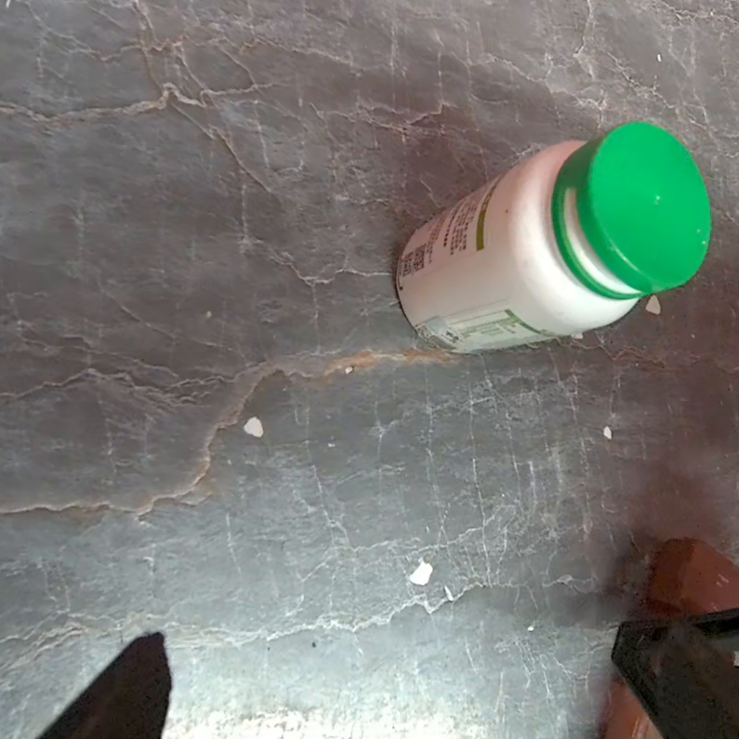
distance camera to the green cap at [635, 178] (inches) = 6
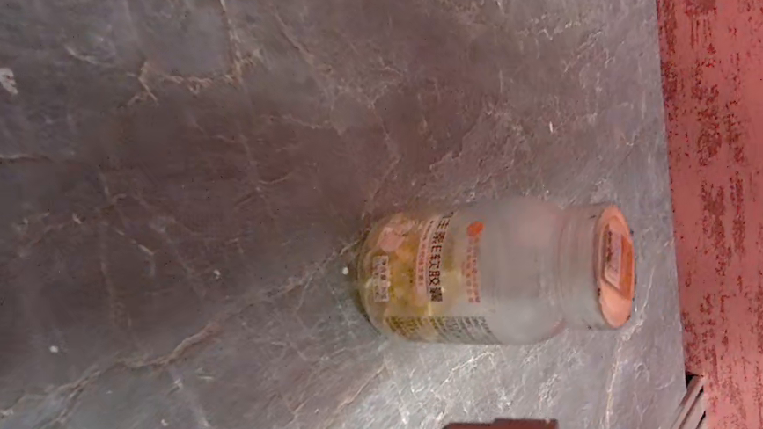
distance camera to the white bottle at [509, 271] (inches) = 8
